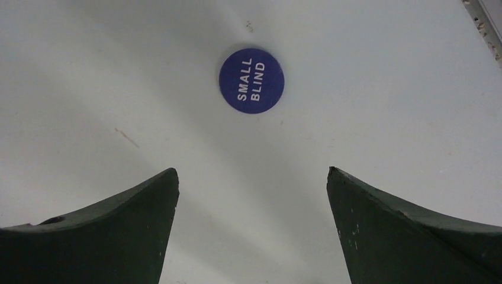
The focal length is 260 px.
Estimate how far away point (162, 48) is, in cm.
18.5
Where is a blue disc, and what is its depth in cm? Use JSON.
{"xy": [251, 75], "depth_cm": 18.3}
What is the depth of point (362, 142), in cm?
20.1
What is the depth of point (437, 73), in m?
0.173
